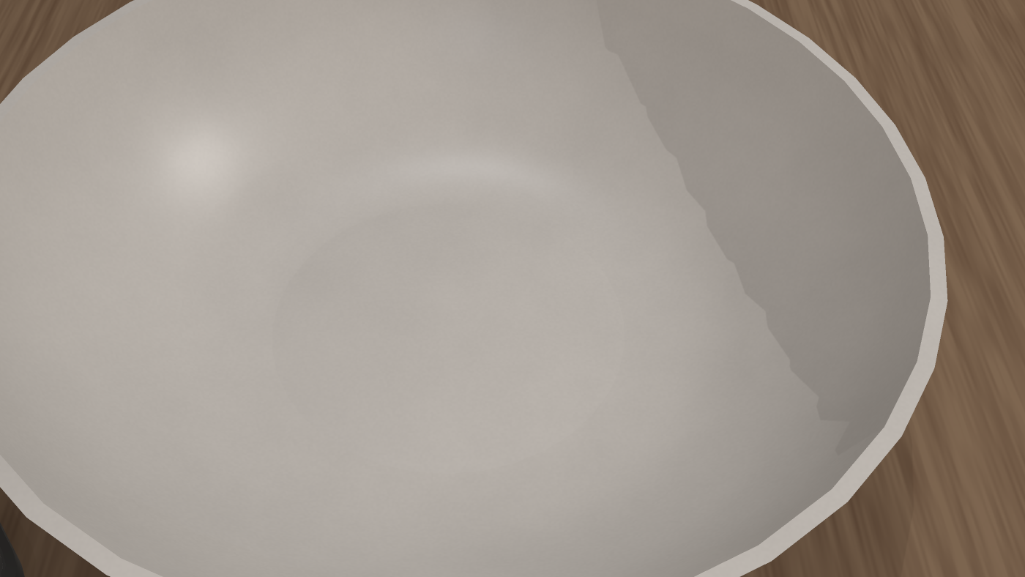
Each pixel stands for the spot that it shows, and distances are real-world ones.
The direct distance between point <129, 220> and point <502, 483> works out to 10.4 cm.
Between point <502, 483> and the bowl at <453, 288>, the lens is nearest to point <502, 483>.
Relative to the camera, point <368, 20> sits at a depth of 27.8 cm.
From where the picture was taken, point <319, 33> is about 27.5 cm away.
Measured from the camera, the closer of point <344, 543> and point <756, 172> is point <344, 543>.
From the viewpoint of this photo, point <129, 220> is 24.2 cm away.
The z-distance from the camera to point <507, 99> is 28.2 cm.
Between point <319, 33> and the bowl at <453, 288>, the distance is 7.8 cm.
